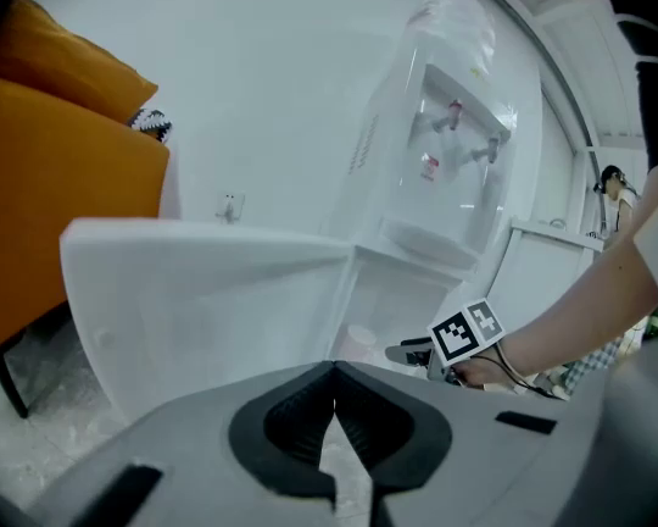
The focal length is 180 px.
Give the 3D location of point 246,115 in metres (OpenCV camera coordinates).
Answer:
(-0.264, -0.479, 0.478)

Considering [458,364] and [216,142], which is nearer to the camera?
[458,364]

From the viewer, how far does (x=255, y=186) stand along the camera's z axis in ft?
1.796

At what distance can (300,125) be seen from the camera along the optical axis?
1.696 ft

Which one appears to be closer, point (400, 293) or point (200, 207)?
point (400, 293)

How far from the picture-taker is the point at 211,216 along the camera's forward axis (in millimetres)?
548

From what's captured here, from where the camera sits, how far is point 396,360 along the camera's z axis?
30.5 centimetres

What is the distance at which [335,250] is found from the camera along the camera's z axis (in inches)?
8.95

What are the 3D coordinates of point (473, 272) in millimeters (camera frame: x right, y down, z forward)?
(295, 16, 318)

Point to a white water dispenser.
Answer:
(444, 132)

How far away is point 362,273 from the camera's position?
1.061 feet

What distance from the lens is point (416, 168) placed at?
0.274 metres

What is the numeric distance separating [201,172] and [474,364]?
0.828 m

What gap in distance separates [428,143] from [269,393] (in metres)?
0.384

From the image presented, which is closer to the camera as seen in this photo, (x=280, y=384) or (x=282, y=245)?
(x=280, y=384)

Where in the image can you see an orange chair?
(38, 179)

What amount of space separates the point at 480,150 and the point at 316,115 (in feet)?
1.617

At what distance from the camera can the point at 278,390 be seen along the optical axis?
0.224 feet

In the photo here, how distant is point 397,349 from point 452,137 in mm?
412
